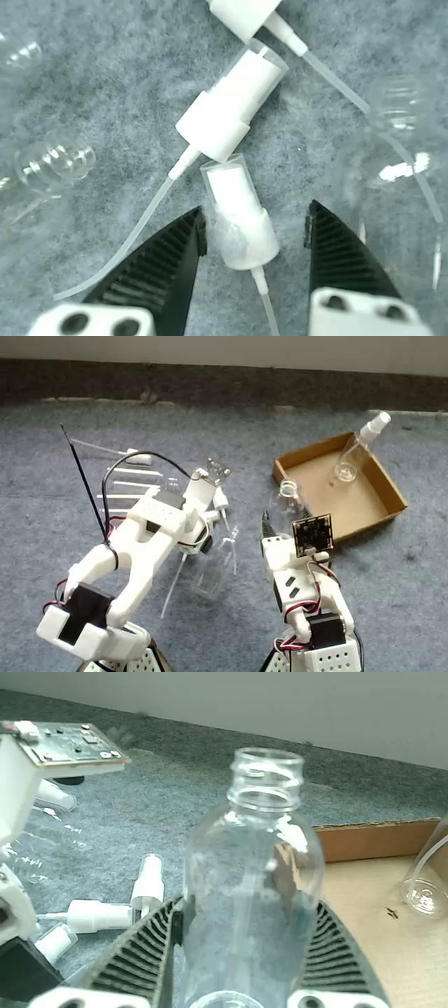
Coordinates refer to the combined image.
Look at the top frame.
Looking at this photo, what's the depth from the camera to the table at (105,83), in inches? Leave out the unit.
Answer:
4.9
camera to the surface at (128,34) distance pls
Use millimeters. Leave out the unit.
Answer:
119
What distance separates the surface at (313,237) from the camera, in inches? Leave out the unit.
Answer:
4.3
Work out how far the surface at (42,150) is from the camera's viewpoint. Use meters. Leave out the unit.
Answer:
0.134
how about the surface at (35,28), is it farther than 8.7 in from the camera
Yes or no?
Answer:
no
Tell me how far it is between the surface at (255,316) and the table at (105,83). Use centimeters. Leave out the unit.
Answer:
12.3
